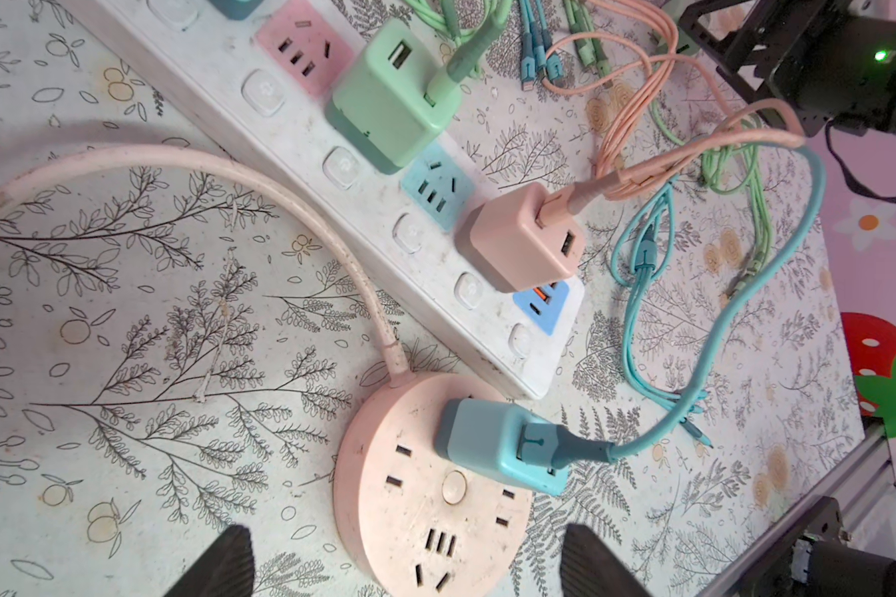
Q: Seen from the wrist camera, if a straight sideways move brings the gripper against the pink adapter cube at 524,255, which side of the pink adapter cube at 524,255, left or right, gets touched?
(A) right (B) left
A: (B) left
Q: If the gripper closed right now aiming at the pink adapter cube at 524,255, on which side of the pink adapter cube at 524,255, from the camera's view, would the gripper close, left or right?
(A) right (B) left
A: (B) left
